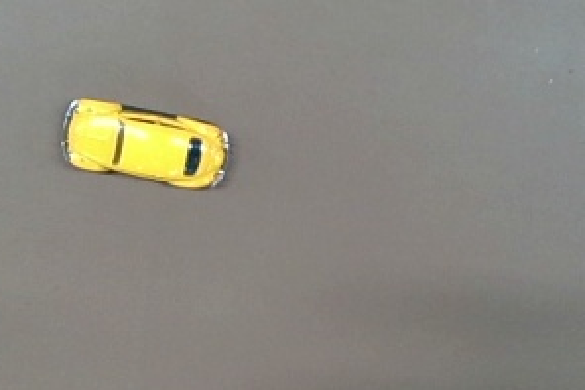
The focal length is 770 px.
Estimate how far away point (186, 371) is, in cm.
56.7
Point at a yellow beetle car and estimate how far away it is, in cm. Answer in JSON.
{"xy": [107, 138], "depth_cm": 49.5}
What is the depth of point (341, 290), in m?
0.554
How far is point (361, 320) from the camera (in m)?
0.558
